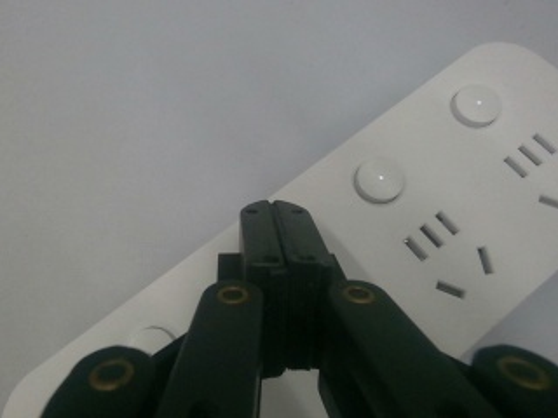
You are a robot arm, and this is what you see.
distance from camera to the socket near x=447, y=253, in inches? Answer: It's roughly 4.3 in from the lens.
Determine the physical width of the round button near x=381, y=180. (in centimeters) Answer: It measures about 1.5 cm.
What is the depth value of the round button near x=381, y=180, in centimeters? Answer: Its depth is about 11.5 cm.
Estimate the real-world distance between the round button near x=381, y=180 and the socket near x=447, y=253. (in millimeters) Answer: Approximately 28 mm.
